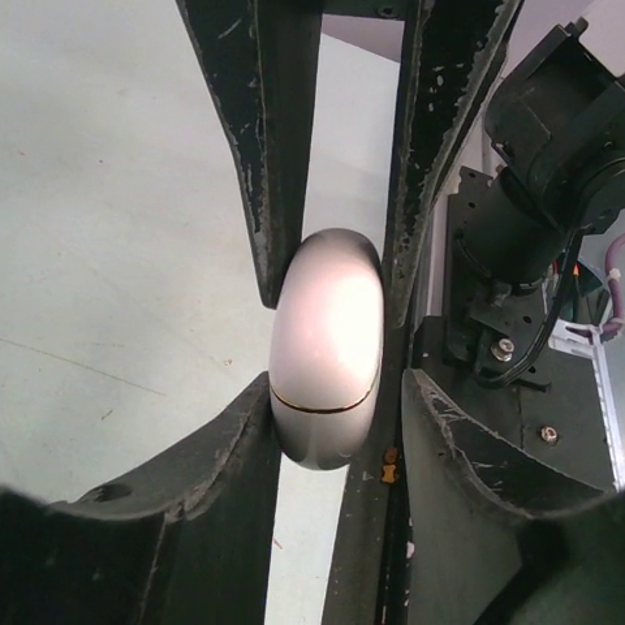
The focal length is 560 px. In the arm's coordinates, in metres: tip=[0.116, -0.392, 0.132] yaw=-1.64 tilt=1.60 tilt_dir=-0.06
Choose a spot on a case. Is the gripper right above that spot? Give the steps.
Case: at (327, 344)
Where the gripper would land: (339, 380)
Gap right in the image ≈ -0.013 m
Gap up in the image ≈ -0.020 m (as if seen from straight overhead; perspective puts the point's pixel above the landing spot)
Image right, in the arm's axes = (cos(yaw), sin(yaw)) = (cos(-1.64), sin(-1.64)) = (-0.069, -0.998)
Image up, in the arm's axes = (-sin(yaw), cos(yaw)) = (0.998, -0.069)
Move = gap right × image right + gap up × image up = -0.013 × (-0.069, -0.998) + (-0.020) × (0.998, -0.069) = (-0.019, 0.014) m
Target = tip + move = (0.116, -0.392) + (-0.019, 0.014) = (0.097, -0.378) m
Distance to move = √((-0.019)² + 0.014²) = 0.024 m
Lined up (within 0.02 m)? 0.024 ≥ 0.02, so no
